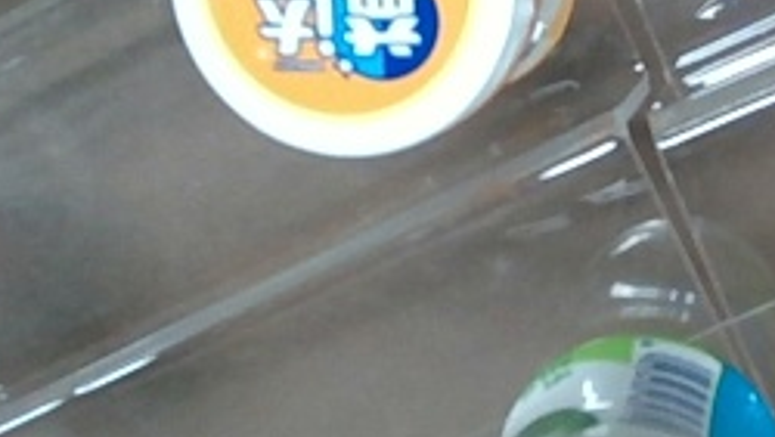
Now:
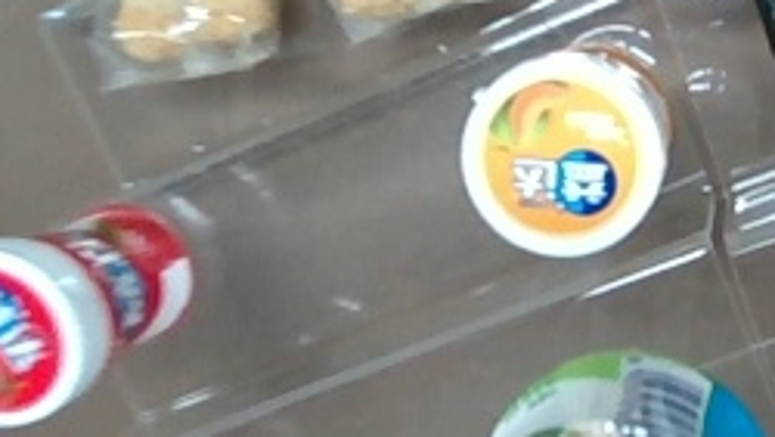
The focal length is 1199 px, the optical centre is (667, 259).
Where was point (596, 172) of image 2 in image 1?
out of view
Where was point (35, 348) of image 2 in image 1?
out of view
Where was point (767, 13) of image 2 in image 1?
out of view
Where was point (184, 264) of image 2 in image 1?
out of view
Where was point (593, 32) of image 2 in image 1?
out of view
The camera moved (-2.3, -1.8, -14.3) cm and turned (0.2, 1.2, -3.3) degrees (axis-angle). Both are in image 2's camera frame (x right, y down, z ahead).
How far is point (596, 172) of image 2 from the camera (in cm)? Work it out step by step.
In image 1: out of view, so can't triangulate
Estimated depth ~ 32.5 cm
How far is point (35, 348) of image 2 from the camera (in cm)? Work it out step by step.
In image 1: out of view, so can't triangulate
Estimated depth ~ 34.7 cm
